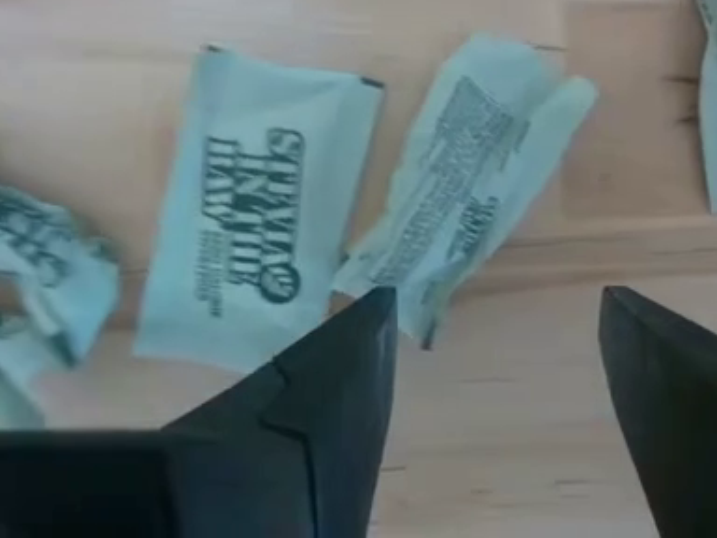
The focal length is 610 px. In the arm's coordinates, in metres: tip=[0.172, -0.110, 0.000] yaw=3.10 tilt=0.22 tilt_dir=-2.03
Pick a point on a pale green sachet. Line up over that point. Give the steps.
Pale green sachet: at (501, 116)
Spot straight below the gripper: (485, 280)
Offset right in the image ≈ 0.003 m
Offset up in the image ≈ 0.033 m
Image right, in the arm's axes = (cos(yaw), sin(yaw)) = (cos(3.10), sin(3.10)) = (-0.999, 0.042)
Image up, in the arm's axes = (-sin(yaw), cos(yaw)) = (-0.042, -0.999)
Move = offset right * image right + offset up * image up = 0.003 * (-0.999, 0.042) + 0.033 * (-0.042, -0.999) = (-0.004, -0.033) m
Target = tip + move = (0.172, -0.110) + (-0.004, -0.033) = (0.168, -0.143) m
Distance to move = sqrt((-0.004)^2 + (-0.033)^2) = 0.033 m
Lined up before moving (within 0.02 m)? 0.033 >= 0.02, so no
